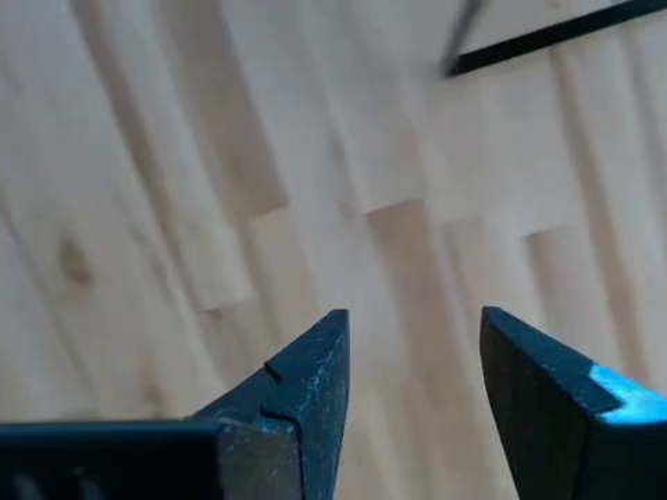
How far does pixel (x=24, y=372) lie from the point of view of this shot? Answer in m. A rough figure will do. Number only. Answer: 0.33
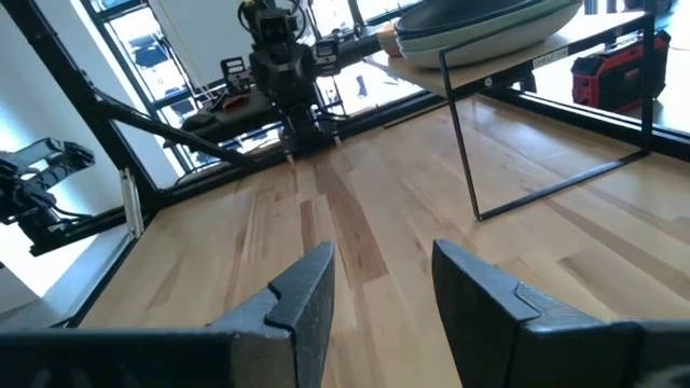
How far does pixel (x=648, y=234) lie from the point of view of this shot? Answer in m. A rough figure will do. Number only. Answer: 0.29
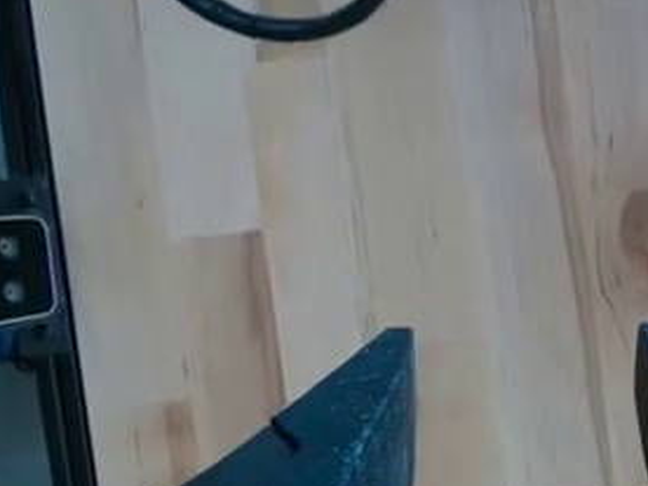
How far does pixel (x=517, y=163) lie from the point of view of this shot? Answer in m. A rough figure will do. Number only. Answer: 0.29
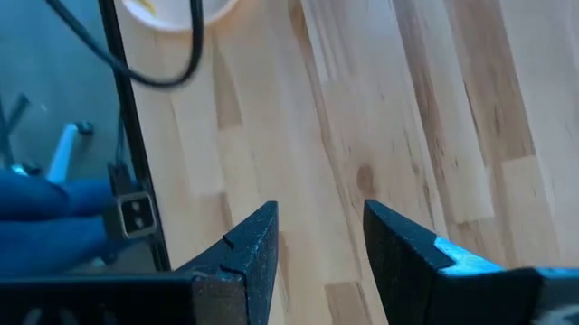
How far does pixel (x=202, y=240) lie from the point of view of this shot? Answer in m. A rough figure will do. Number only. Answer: 0.34
